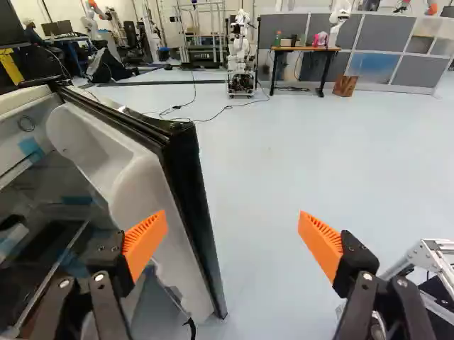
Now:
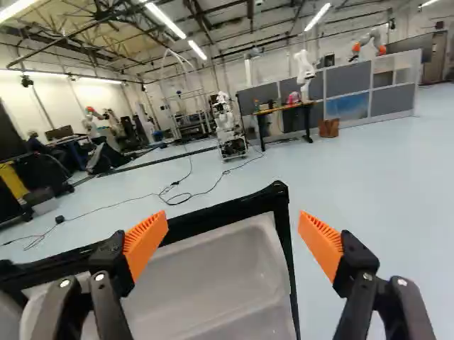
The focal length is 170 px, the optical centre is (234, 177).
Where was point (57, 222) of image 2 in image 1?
hidden
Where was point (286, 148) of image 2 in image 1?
[296, 97]
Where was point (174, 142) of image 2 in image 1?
[180, 65]
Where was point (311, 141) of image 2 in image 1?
[322, 96]
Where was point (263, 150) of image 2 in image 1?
[271, 94]
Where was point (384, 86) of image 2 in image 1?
[417, 53]
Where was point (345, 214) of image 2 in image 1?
[319, 160]
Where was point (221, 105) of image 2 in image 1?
[239, 26]
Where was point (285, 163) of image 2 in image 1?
[287, 111]
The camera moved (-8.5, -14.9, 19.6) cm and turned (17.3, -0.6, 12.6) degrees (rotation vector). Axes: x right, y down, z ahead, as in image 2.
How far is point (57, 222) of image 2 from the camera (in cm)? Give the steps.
In image 1: hidden, so can't triangulate
Depth: about 229.4 cm
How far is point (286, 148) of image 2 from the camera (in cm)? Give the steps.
In image 1: (296, 97)
Lens distortion: small
Without the rotation = (296, 97) rotated by (-17.3, 0.6, -12.6) degrees = (280, 143)
Shift in x = 280 - 286 = -6 px, too small to triangulate
Depth: about 318.7 cm
